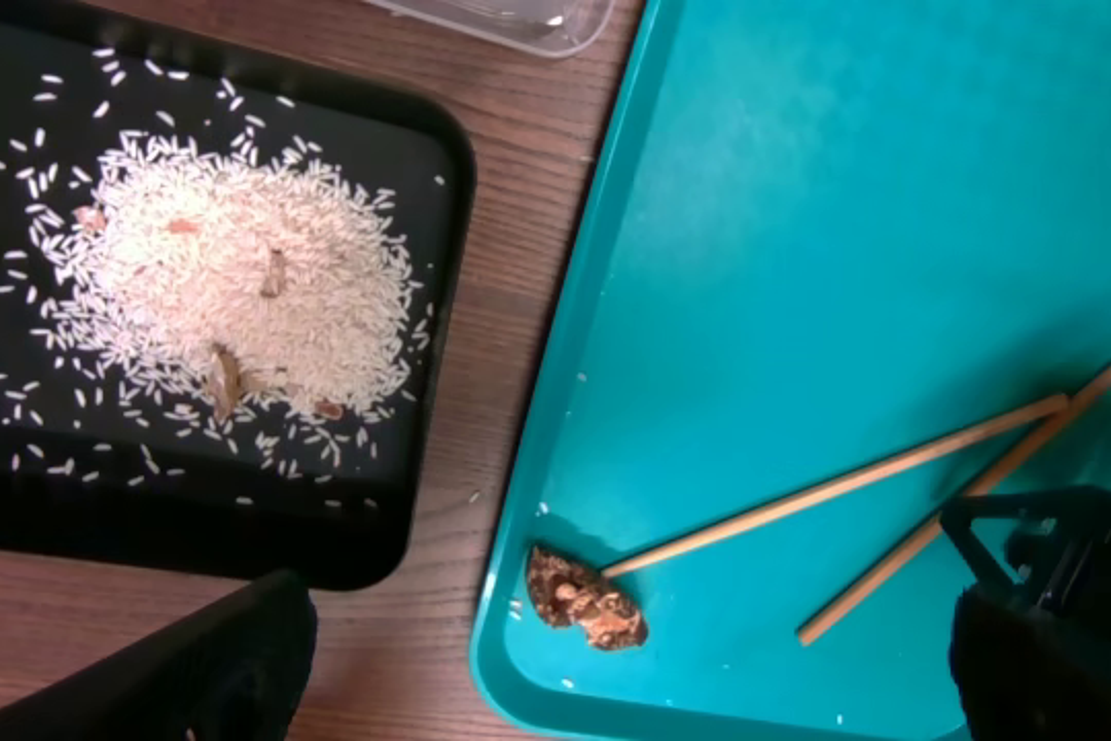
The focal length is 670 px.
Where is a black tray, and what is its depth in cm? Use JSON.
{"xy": [326, 532], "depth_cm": 28.4}
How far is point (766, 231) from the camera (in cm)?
28.6
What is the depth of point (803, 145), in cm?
27.9
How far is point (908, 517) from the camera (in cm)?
33.4
